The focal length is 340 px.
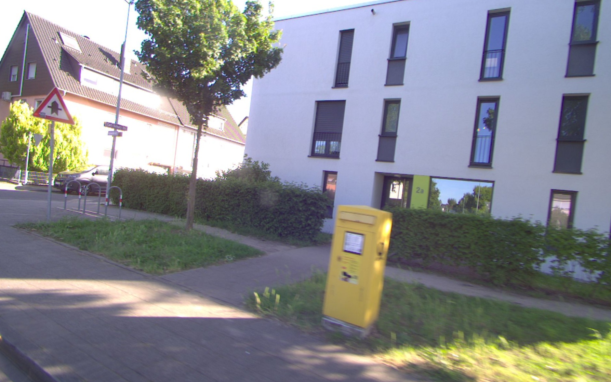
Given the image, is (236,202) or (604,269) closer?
(604,269)

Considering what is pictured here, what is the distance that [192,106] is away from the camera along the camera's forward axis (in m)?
8.59

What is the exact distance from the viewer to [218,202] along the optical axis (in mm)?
11290

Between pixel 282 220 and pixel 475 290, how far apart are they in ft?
17.6

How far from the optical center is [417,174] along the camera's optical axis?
1226cm

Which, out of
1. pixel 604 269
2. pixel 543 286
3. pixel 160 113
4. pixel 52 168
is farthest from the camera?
pixel 160 113

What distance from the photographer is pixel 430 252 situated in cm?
779

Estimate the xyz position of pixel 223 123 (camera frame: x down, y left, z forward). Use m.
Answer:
(-7.76, 9.72, 40.58)

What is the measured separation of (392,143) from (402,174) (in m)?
1.19

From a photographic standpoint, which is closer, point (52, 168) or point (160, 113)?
point (52, 168)

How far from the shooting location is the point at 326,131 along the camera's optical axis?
14.4 meters

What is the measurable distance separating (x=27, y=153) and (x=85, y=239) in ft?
58.8

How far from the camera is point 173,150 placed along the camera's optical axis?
113 ft

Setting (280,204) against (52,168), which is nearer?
(280,204)

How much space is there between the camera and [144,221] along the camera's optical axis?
952 cm

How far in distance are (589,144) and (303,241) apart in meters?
8.93

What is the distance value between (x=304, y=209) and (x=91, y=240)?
503 centimetres

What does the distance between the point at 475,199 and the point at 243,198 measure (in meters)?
7.85

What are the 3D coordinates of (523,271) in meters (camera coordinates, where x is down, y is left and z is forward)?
(1.55, -4.40, 6.73)

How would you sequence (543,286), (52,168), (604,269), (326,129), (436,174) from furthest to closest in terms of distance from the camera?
(52,168) > (326,129) > (436,174) > (543,286) > (604,269)

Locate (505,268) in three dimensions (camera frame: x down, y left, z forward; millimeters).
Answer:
(1551, -4148, 6908)

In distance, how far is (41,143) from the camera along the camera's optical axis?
2051 centimetres

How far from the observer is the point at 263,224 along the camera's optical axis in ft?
33.3
